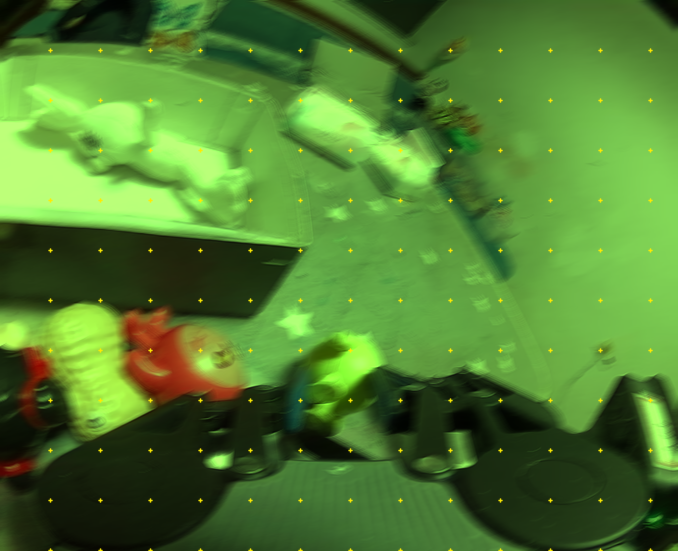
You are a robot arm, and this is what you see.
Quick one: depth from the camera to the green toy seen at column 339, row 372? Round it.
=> 14 cm
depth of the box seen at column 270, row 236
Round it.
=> 14 cm
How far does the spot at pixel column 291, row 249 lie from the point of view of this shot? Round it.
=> 15 cm
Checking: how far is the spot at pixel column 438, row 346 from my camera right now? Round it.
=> 29 cm
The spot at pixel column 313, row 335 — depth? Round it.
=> 21 cm
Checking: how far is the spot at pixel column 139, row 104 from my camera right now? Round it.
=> 18 cm
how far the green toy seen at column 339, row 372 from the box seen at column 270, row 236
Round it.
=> 7 cm
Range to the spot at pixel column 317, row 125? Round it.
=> 34 cm
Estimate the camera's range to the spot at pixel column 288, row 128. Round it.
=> 35 cm
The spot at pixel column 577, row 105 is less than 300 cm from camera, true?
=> yes
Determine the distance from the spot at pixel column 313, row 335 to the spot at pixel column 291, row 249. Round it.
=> 8 cm
